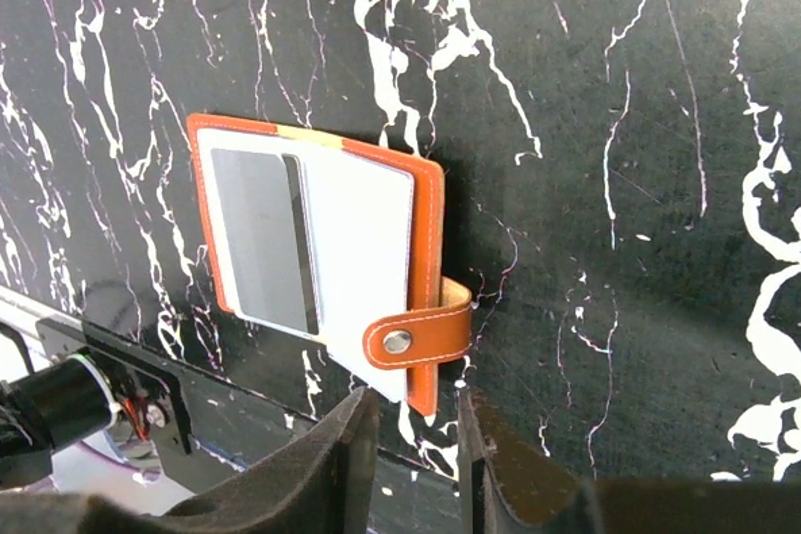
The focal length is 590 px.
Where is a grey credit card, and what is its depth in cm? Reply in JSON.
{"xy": [258, 176], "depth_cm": 25.8}
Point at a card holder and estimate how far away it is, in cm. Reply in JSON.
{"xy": [416, 337], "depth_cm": 19.9}
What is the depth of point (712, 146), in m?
0.166
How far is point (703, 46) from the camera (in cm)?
15.7
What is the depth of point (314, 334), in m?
0.285
